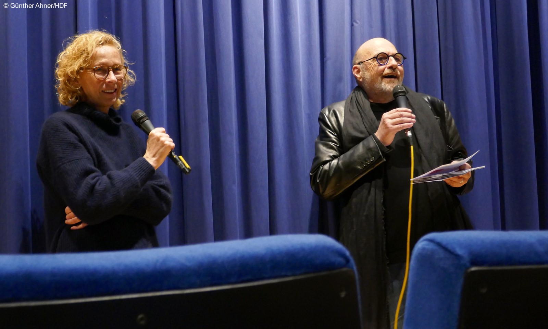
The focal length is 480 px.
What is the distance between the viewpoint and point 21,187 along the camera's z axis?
2.08 m

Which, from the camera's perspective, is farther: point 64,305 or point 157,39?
point 157,39

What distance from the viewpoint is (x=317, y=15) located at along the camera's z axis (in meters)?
2.67

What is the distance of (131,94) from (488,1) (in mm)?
2194

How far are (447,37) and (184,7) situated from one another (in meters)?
1.54

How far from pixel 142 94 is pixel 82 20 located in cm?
42

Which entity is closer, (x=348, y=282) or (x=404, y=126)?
(x=348, y=282)

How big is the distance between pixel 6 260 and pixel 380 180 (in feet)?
6.44

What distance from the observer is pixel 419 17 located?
111 inches

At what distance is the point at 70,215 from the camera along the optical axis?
5.61 feet

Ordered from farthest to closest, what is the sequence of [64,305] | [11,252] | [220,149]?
[220,149], [11,252], [64,305]

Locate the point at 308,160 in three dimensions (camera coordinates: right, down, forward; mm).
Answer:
(187, -23, 2582)

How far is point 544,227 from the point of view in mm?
2957

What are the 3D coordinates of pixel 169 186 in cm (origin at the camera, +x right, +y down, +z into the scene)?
(-42, 9, 190)

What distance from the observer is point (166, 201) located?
1.83 meters

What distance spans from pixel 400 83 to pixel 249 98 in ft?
2.60

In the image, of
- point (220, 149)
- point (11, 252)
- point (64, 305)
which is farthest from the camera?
point (220, 149)

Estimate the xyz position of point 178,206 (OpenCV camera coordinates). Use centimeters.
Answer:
(-48, 21, 239)

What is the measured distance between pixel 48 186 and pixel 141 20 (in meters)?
1.04

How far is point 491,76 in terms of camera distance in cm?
292

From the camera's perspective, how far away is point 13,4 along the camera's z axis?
6.97 feet

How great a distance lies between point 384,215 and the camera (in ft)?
7.45

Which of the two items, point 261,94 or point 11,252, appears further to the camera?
point 261,94
